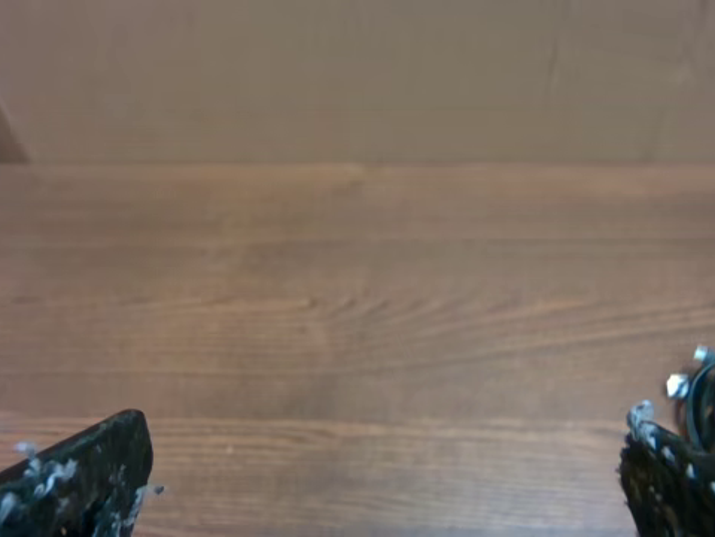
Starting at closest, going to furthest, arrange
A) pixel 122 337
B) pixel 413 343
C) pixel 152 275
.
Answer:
pixel 413 343 < pixel 122 337 < pixel 152 275

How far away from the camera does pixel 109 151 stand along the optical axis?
2.143ft

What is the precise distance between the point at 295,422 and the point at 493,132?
42.5 centimetres

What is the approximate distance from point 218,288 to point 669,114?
1.808 feet

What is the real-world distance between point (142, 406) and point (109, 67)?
41.8 cm

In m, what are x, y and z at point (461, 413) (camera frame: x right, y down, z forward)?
(0.074, 0.103, 0.338)

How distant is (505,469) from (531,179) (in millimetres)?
371

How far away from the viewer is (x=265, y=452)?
1.078 feet

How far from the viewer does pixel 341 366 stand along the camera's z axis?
379mm

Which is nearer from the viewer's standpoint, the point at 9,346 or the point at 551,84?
the point at 9,346

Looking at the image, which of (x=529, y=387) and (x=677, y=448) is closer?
(x=677, y=448)

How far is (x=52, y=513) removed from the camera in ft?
0.238

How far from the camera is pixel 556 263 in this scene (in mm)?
451

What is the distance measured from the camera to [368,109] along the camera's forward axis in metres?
0.584

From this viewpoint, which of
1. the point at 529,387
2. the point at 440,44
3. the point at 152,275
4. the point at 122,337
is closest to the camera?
the point at 529,387

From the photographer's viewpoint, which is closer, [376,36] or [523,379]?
[523,379]

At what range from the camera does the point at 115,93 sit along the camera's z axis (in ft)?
1.970

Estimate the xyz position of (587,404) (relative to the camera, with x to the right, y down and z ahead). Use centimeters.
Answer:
(16.5, 9.8, 33.4)

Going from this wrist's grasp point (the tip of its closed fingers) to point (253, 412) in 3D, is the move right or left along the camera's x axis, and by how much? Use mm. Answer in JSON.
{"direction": "left", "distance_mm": 80}

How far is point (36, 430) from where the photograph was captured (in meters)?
0.358

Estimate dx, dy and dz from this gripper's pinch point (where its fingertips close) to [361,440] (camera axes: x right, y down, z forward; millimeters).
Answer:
(-3, 83, 235)

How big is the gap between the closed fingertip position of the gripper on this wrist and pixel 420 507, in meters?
0.229

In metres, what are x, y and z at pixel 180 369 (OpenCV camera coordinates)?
(-0.137, 0.079, 0.389)

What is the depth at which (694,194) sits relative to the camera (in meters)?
0.521

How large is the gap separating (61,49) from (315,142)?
0.299 metres

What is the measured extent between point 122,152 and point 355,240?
0.360m

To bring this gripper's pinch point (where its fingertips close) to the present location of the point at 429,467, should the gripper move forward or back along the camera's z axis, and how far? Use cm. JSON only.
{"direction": "forward", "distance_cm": 21.6}
